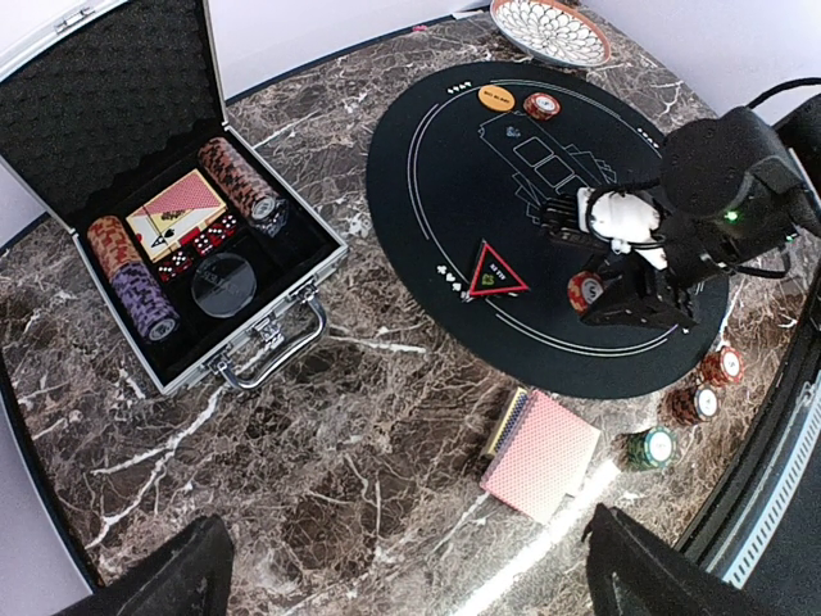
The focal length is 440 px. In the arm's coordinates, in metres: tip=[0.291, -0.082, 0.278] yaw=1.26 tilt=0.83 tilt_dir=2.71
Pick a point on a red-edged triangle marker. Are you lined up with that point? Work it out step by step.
Red-edged triangle marker: at (494, 276)
Spot straight below the gripper: (366, 504)
Error right in the picture ≈ 0.118 m
Error up in the picture ≈ 0.204 m
Picture right, in the arm's axes = (cos(yaw), sin(yaw)) = (cos(1.26), sin(1.26)) = (0.306, 0.952)
Picture up, in the arm's axes = (-sin(yaw), cos(yaw)) = (-0.952, 0.306)
Move = error right · picture right + error up · picture up = 0.118 · (0.306, 0.952) + 0.204 · (-0.952, 0.306) = (-0.158, 0.175) m
Target = tip + move = (0.291, -0.082) + (-0.158, 0.175) = (0.133, 0.093) m
Distance to move = √((-0.158)² + 0.175²) = 0.236 m
Lined up (within 0.02 m)? 0.236 ≥ 0.02, so no
